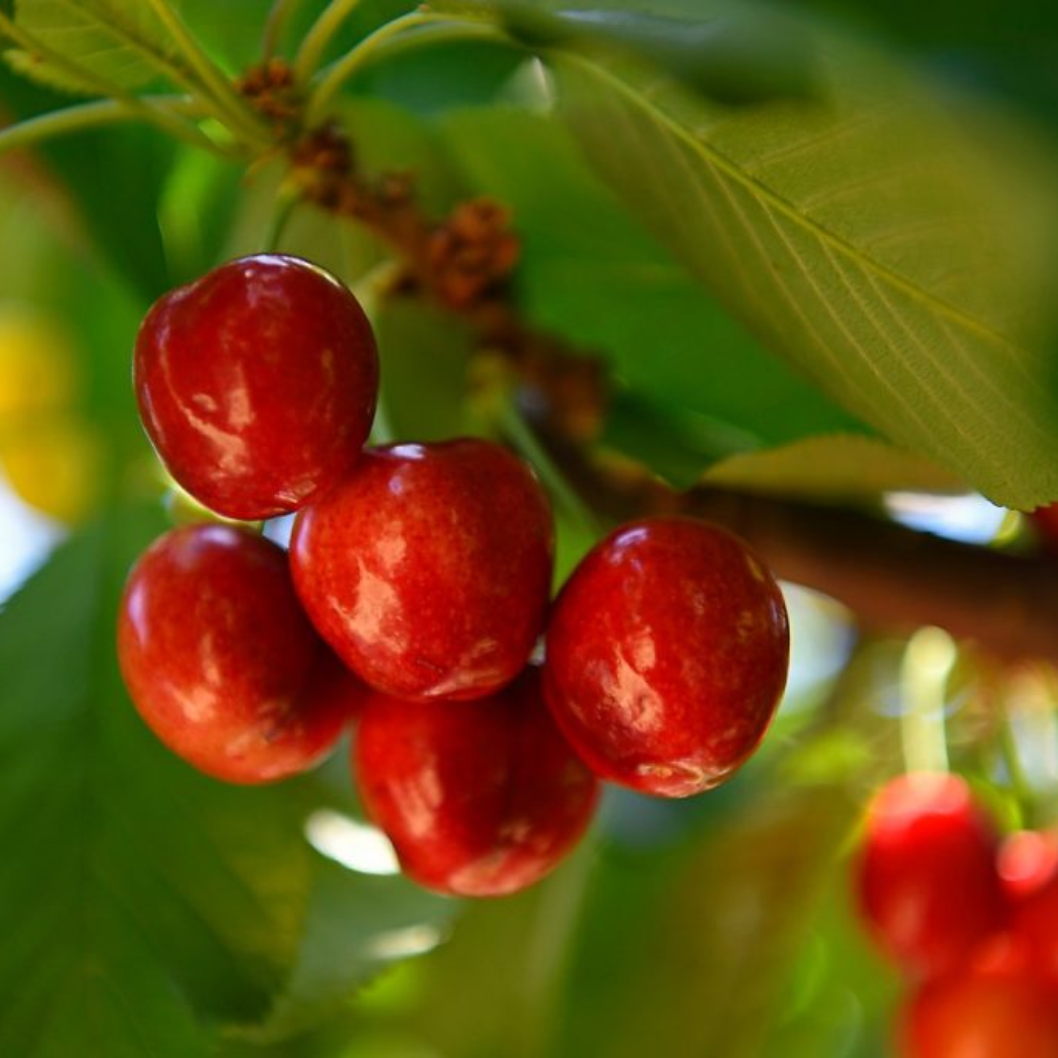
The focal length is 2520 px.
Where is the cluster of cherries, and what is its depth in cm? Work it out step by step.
Location: (418, 602)
Edges: (137, 397), (709, 788)
Size in pixels = √((709 - 137)² + (788 - 397)²) = 693 px
Physical size ≈ 5.8 cm
Depth = focal length × physical size / size in pixels = 2520 × 5.8 / 693 = 21.1 cm
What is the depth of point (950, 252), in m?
0.20
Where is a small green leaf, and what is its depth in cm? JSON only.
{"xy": [84, 855], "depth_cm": 24.6}
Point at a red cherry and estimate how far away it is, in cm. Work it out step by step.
Location: (666, 655)
Edges: (650, 791), (684, 518)
Size in pixels = √((684 - 650)² + (791 - 518)²) = 275 px
Physical size ≈ 2.3 cm
Depth = focal length × physical size / size in pixels = 2520 × 2.3 / 275 = 21.1 cm
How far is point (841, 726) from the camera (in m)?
0.36
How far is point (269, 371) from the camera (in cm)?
20.3
